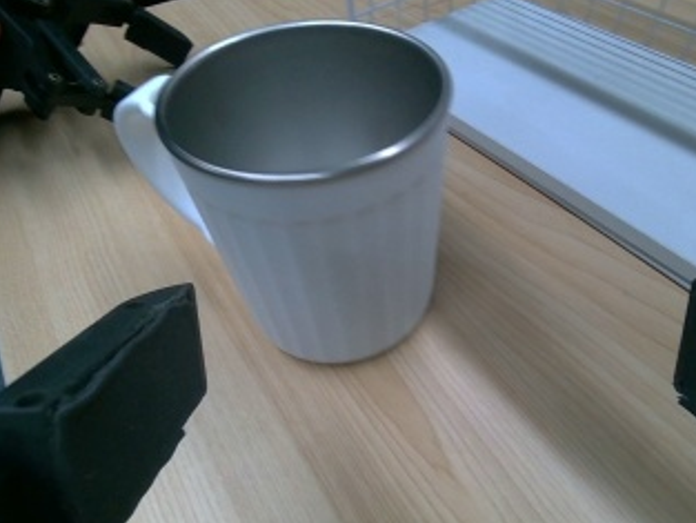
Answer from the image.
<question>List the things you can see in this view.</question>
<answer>I can see a white mug with a metal rim, a wood-grain surface, black gripper jaws, a black mechanical object, a pale ridged flat object and part of a wire rack or basket.</answer>
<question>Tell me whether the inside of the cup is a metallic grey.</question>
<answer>Yes, the inside of the cup is a metallic grey.</answer>
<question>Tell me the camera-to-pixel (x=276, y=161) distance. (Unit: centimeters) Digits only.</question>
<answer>19.5</answer>
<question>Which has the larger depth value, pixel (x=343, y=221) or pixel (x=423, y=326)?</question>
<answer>pixel (x=423, y=326)</answer>
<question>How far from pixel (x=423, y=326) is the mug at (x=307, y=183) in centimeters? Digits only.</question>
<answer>10.5</answer>
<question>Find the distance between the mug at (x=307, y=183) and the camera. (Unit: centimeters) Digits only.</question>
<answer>11.9</answer>
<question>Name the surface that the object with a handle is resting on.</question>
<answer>A light wood-grain surface</answer>
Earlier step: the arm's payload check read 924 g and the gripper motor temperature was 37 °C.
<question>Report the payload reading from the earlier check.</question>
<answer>The payload check read 924 g.</answer>
